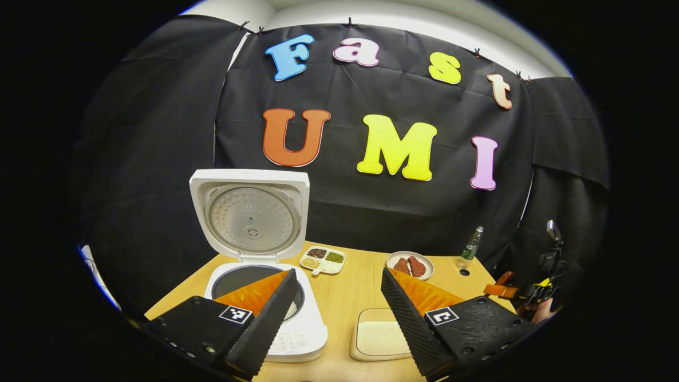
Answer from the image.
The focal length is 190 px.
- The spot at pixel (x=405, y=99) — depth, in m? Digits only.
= 0.673
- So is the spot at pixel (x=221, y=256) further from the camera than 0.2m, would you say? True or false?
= true
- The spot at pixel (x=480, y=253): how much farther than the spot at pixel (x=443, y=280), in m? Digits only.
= 0.174
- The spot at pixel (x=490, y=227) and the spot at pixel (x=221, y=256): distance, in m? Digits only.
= 1.152
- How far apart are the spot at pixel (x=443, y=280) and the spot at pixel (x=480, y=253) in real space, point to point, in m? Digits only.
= 0.385
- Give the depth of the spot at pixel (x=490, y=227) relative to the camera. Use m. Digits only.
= 0.646
